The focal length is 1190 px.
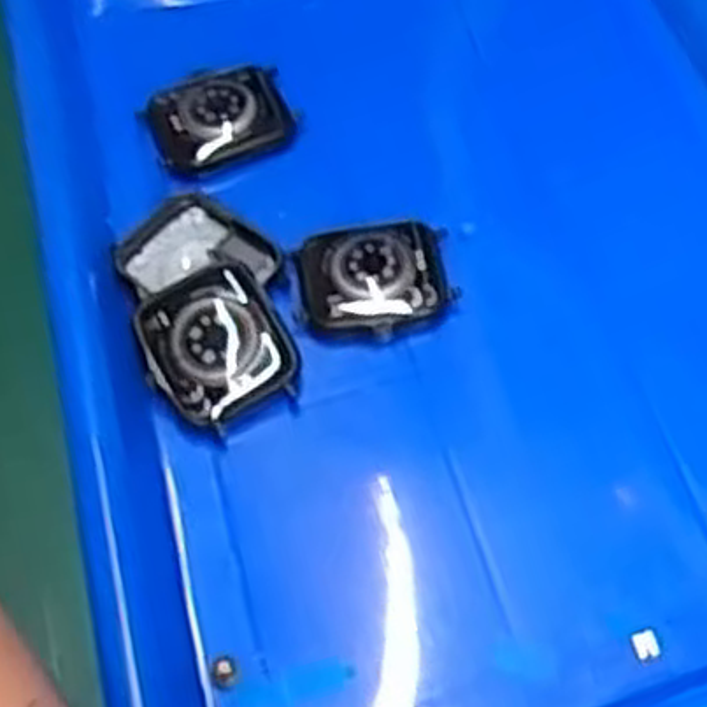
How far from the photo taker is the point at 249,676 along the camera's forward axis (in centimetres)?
31.7

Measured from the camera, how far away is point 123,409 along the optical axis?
13.86 inches

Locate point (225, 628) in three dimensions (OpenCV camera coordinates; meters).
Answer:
(-0.031, 0.068, 0.324)

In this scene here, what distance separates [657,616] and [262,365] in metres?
0.126

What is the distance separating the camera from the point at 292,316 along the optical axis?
0.365m

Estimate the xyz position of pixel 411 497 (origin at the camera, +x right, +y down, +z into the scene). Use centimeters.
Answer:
(1.7, 3.8, 33.7)

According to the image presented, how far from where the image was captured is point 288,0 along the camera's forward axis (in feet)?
1.527

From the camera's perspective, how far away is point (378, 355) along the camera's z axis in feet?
1.184

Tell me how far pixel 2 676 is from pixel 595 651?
0.142 meters

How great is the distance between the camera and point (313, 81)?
1.653 feet

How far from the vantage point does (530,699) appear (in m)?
0.309

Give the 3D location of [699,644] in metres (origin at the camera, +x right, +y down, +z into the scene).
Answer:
(0.089, 0.074, 0.313)

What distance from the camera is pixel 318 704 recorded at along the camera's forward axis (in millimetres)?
313

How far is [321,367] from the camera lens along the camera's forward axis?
14.18 inches

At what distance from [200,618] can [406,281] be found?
0.107 metres
